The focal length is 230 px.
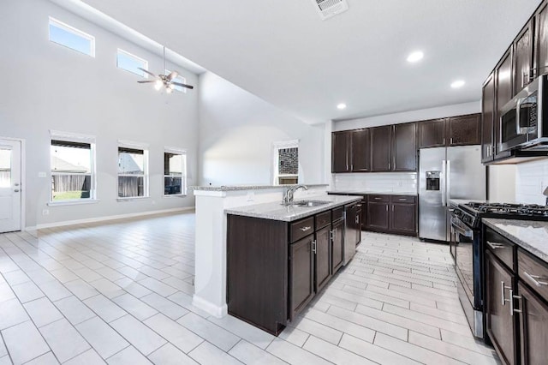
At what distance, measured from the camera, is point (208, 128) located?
9.05 m

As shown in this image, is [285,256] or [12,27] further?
[12,27]

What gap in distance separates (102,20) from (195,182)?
5554 mm

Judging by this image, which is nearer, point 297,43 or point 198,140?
point 297,43

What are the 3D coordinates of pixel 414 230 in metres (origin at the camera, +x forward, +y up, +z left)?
(4.64, -0.97, -2.83)

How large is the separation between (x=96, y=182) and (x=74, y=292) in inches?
198

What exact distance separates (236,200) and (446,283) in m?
2.61

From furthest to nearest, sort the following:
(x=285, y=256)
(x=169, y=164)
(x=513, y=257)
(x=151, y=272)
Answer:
(x=169, y=164), (x=151, y=272), (x=285, y=256), (x=513, y=257)

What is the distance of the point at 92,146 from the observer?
6348 millimetres

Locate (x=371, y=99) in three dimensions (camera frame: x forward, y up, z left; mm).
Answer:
(4438, 1586, -1865)

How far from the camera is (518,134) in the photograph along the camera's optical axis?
5.44 ft

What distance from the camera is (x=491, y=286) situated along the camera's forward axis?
1578mm

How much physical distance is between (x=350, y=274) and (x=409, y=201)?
2.60 metres

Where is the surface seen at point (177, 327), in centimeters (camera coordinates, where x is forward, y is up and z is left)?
(187, -118, 78)

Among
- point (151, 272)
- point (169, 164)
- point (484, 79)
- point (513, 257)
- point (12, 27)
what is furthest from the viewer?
point (169, 164)

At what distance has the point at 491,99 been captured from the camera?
7.93 ft

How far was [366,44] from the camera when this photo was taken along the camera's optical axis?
2.65 m

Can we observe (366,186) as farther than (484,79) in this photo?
Yes

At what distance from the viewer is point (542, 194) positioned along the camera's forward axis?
2273mm

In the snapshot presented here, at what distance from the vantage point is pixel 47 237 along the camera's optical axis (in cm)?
461

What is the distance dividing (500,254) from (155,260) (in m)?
3.79

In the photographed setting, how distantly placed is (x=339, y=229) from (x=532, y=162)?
2154 millimetres

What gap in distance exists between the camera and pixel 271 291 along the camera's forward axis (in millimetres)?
1803
